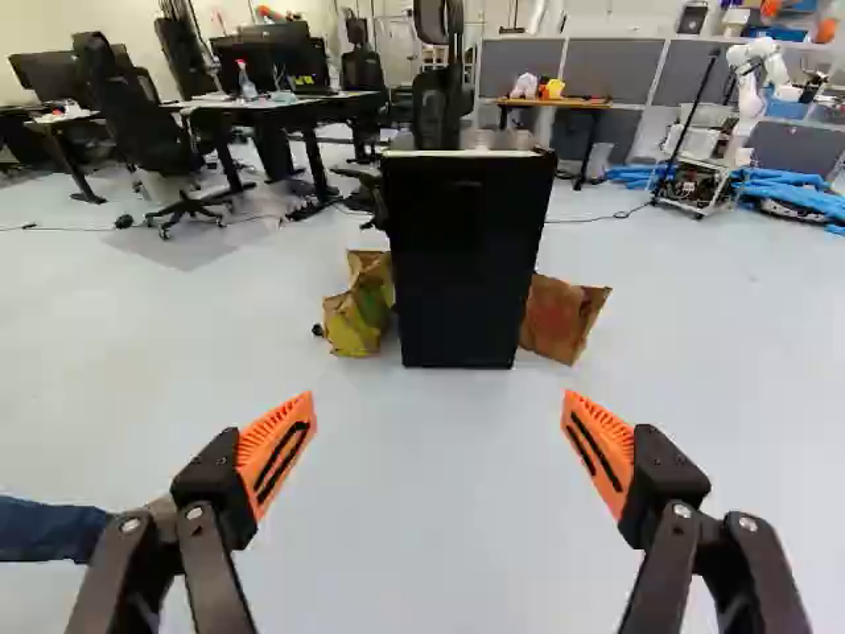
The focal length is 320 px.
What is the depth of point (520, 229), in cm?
92.8
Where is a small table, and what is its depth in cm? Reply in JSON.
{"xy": [555, 102], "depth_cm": 272.8}
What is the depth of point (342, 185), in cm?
323.4
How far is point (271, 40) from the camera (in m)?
2.09
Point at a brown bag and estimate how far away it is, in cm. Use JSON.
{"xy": [563, 317], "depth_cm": 131.0}
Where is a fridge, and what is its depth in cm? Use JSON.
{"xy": [469, 263], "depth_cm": 100.8}
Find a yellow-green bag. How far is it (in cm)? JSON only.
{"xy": [359, 305], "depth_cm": 135.0}
